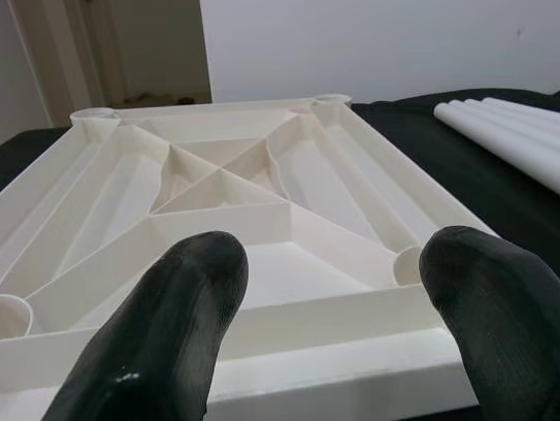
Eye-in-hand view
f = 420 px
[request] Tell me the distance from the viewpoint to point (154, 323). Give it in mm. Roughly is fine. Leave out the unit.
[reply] 64
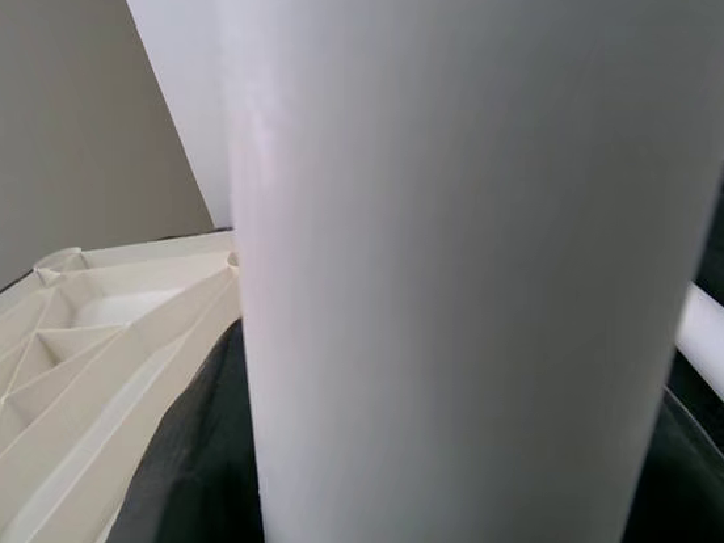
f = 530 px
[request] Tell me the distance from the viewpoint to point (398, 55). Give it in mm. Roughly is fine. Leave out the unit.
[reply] 42
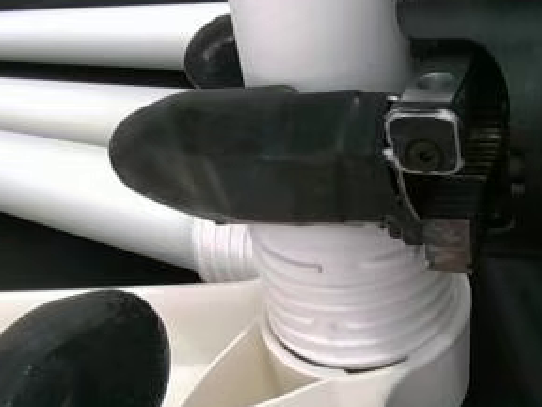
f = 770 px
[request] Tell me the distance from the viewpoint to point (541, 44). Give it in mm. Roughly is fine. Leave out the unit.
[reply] 132
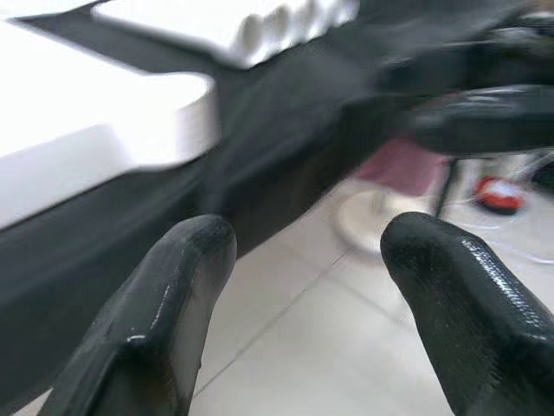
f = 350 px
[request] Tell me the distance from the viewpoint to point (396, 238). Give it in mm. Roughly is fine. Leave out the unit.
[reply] 97
